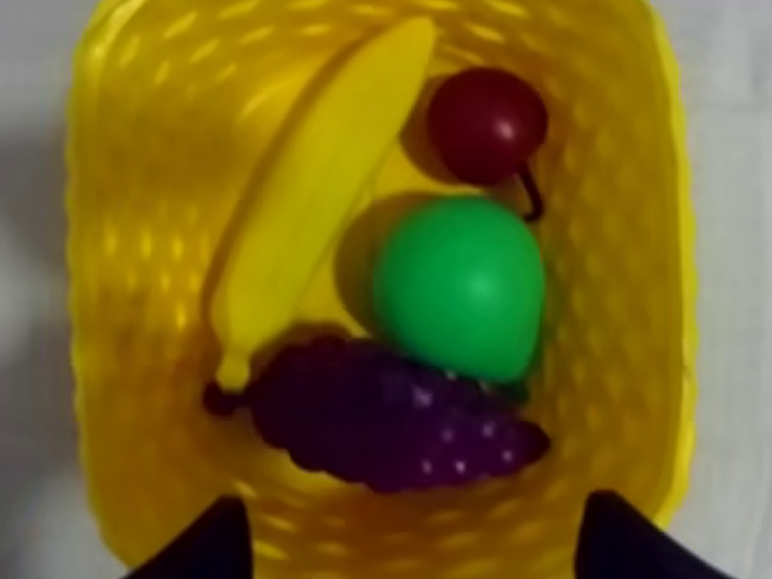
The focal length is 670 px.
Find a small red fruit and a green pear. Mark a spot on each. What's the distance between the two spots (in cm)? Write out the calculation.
Small red fruit: pixel (488, 123), depth ~ 24.9 cm
Green pear: pixel (462, 290), depth ~ 24.0 cm
Gap across the image ~ 6.5 cm
Depth gap = 24.9 - 24.0 = 0.9 cm
Total distance = sqrt(gap across the image**2 + depth gap**2) = sqrt(6.5**2 + 0.9**2) = 6.6 cm
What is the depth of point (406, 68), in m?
0.25
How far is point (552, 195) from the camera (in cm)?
25.2
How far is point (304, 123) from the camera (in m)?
0.26
